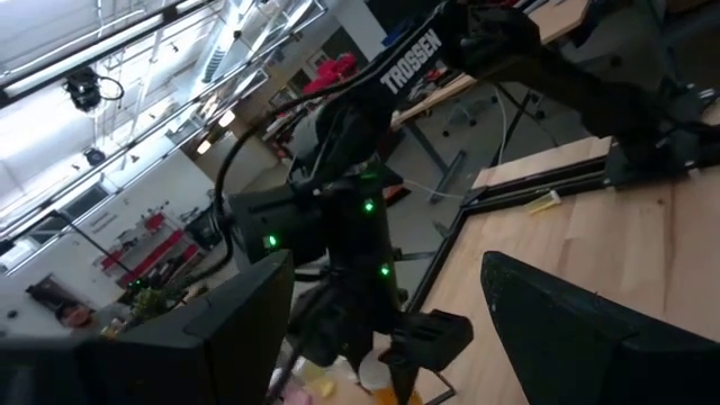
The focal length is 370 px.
To line up on the white cap at (376, 380), the camera view shows the gripper should go down.
The white cap at (376, 380) is at a depth of 31.9 cm.
